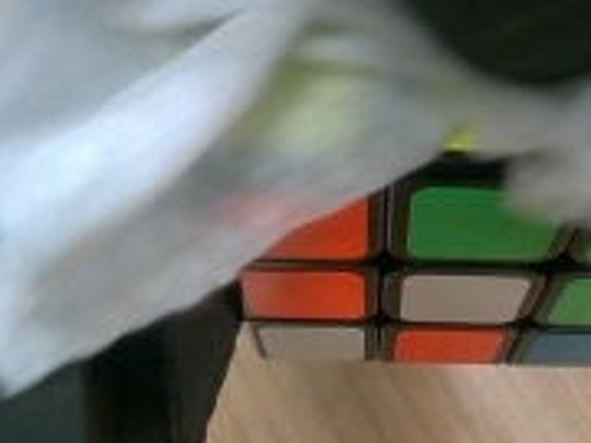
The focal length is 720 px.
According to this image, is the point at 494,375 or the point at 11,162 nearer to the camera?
the point at 11,162

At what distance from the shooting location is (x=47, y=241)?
5.9 cm

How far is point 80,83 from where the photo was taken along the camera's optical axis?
0.06 metres

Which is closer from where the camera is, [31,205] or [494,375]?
[31,205]

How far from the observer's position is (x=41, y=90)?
63 millimetres

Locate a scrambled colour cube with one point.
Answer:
[467, 290]

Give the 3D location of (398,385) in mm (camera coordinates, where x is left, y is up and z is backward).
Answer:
(-24, -37, -165)

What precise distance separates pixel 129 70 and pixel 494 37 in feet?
0.10

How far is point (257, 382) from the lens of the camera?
16.5cm

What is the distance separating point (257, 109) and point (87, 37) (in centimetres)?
1.5

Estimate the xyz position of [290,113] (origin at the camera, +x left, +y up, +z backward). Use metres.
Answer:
(0.000, 0.009, -0.059)

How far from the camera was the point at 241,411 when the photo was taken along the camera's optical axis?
0.529 ft

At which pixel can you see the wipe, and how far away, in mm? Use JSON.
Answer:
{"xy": [126, 175], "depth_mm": 57}

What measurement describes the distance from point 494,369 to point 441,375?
1.3cm

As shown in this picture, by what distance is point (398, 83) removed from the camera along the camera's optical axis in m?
0.06

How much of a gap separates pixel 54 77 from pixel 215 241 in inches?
0.77

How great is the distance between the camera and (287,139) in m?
0.06

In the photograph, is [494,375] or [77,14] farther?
[494,375]

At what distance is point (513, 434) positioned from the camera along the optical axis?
159 mm
